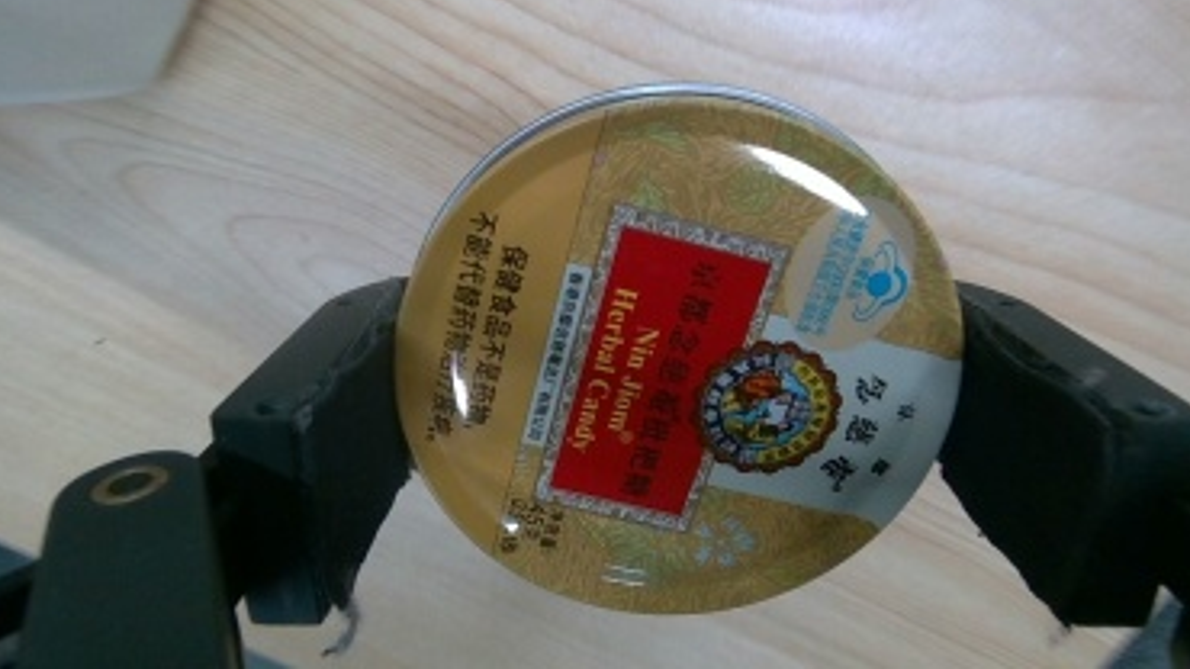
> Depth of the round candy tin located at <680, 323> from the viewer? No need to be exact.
The round candy tin located at <680, 323> sits about 8 centimeters away.
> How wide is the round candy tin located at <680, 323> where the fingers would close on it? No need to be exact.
7 centimeters or so.
